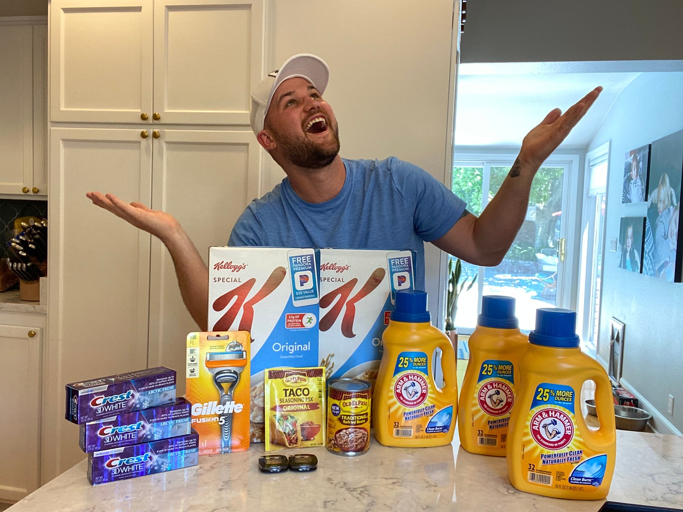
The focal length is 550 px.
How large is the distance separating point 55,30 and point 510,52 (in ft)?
7.98

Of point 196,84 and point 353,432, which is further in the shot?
point 196,84

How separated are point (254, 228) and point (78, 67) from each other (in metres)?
1.16

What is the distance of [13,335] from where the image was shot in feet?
7.84

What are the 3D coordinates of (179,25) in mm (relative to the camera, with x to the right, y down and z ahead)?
(-587, -836, 1995)

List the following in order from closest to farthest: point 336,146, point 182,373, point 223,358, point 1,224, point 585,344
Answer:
point 223,358 < point 336,146 < point 182,373 < point 1,224 < point 585,344

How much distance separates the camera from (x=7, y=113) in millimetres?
2697

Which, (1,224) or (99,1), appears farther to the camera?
(1,224)

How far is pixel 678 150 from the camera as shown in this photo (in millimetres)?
3537

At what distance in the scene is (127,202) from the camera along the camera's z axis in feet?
6.84

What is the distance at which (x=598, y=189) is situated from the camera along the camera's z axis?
6.17 metres

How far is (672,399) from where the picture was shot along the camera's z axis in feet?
11.8

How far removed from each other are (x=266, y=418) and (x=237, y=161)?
4.27 ft

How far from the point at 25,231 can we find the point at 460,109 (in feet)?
14.6

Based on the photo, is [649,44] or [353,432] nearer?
[353,432]

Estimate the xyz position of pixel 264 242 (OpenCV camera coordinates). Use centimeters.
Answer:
(-20, -4, 147)

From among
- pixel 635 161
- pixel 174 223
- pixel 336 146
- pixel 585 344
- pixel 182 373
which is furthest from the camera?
pixel 585 344

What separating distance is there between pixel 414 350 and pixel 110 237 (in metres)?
1.59

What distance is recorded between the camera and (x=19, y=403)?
238cm

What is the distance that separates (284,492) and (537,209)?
6.85 meters

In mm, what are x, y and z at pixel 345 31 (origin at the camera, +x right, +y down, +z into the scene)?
(14, -784, 1923)

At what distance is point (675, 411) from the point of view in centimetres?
353

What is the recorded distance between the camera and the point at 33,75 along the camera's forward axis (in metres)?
2.66
